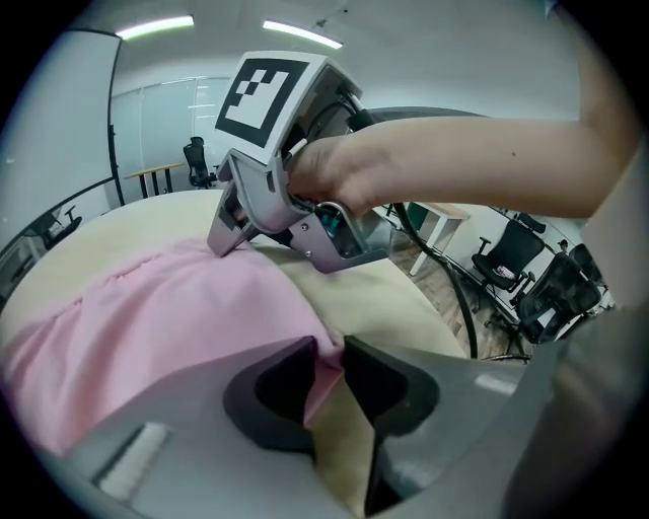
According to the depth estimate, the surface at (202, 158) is 173.4cm from the camera.
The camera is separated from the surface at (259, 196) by 9.8cm.
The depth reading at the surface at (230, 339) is 8.5cm.
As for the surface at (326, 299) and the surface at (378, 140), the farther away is the surface at (326, 299).
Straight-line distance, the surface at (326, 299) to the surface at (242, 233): 10.1cm.
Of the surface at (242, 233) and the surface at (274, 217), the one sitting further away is the surface at (242, 233).
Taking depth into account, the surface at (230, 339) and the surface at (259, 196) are 9.9cm apart.
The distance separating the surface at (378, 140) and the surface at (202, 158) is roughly 300.6cm.
